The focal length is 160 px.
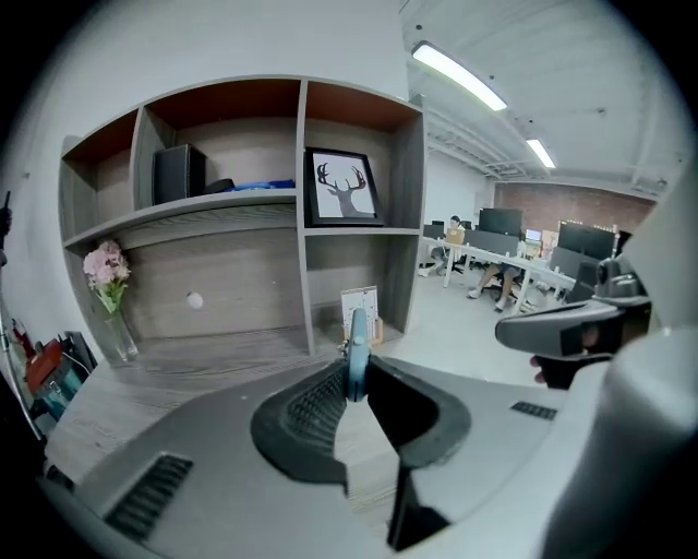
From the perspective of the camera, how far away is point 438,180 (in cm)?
309.2

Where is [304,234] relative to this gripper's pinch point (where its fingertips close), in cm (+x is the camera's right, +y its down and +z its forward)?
(-8.5, -12.7, 15.3)

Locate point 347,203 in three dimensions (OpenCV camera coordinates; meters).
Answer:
(-0.008, -0.154, 0.320)

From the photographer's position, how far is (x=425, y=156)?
0.287m

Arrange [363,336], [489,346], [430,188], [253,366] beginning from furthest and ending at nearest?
[430,188], [489,346], [253,366], [363,336]

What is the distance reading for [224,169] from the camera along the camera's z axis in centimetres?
27.4

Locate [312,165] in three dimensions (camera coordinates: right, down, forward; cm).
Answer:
(-8.3, -24.2, 30.8)

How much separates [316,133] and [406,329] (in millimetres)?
547

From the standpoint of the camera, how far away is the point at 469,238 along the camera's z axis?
80.01 inches

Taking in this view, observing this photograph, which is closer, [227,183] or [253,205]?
[227,183]

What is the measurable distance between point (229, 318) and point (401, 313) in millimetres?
474

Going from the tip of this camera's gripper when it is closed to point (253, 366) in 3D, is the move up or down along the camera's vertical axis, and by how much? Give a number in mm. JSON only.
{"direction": "down", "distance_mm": 140}

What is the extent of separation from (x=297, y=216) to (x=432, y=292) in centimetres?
253.7

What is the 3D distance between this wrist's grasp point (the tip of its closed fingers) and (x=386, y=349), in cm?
30.1

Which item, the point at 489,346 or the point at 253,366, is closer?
the point at 253,366

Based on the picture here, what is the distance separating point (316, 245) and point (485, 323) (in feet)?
6.912

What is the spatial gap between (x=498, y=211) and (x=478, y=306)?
1301 mm

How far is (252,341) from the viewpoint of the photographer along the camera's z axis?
0.380m

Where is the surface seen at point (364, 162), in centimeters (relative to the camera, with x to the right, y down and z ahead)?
(3.4, -28.7, 35.6)

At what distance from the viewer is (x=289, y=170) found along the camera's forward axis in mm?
323

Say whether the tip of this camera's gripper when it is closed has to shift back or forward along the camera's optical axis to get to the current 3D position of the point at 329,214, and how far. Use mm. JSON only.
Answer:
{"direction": "forward", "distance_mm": 191}

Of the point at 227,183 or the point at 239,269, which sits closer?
the point at 227,183

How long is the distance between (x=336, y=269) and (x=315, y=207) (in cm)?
18.9

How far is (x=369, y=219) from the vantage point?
0.330 m

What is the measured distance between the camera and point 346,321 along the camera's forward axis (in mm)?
373

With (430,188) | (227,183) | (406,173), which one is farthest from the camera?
(430,188)

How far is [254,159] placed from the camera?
29.0 cm
